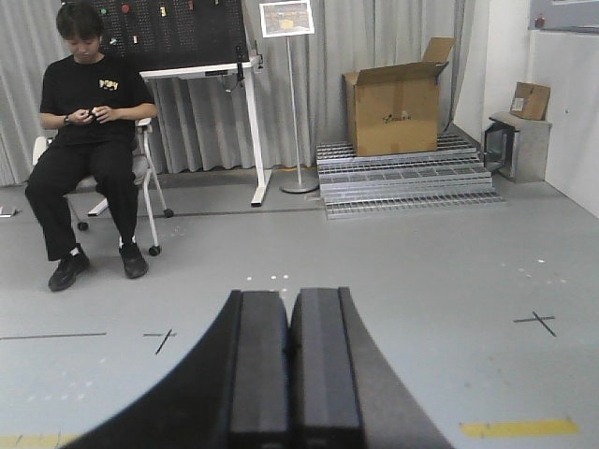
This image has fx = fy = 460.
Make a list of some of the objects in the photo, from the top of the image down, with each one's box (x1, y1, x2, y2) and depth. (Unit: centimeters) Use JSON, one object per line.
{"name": "gray curtain", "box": [0, 0, 474, 185], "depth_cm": 339.8}
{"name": "black pegboard", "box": [85, 0, 249, 71], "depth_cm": 255.7}
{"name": "sign stand", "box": [259, 0, 319, 194], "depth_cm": 267.1}
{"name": "gray curtain", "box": [448, 0, 475, 123], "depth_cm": 315.1}
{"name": "large cardboard box", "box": [343, 37, 455, 156], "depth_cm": 276.5}
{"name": "white standing desk", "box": [140, 55, 271, 207], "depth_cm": 309.4}
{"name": "small cardboard box", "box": [510, 82, 550, 120], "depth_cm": 271.5}
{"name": "gray metal box", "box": [483, 111, 551, 182], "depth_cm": 277.1}
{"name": "white rolling chair", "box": [33, 118, 174, 256], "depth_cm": 228.0}
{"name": "metal grating platform", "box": [316, 135, 504, 219], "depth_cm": 268.7}

